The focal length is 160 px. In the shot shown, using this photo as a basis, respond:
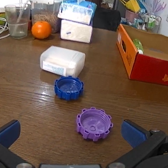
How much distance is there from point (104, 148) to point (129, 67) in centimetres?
21.6

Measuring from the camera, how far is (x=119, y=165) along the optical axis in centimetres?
6.3

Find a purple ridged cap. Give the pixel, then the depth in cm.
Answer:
(94, 126), 23.4 cm

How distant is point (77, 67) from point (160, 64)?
191 millimetres

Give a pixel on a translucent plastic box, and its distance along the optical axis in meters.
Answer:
[62,61], 0.324 meters

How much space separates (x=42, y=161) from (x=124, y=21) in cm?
292.2

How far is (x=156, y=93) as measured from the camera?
1.127 feet

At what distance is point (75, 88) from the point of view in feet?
0.975

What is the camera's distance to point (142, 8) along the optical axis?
7.303 feet

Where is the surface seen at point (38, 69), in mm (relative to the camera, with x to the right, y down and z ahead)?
(-103, -32, 349)

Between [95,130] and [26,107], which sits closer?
[95,130]

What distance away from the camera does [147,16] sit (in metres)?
1.827

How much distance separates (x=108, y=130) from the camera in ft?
0.733

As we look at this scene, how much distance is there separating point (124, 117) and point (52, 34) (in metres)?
0.388

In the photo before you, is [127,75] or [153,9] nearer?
[127,75]

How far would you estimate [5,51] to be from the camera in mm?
394

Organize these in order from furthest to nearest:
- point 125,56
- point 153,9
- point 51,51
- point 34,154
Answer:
1. point 153,9
2. point 125,56
3. point 51,51
4. point 34,154

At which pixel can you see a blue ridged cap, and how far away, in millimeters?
(69, 87), 301 millimeters

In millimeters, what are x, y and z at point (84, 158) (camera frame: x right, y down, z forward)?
(2, 102, 202)

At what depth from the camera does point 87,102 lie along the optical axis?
0.955 ft
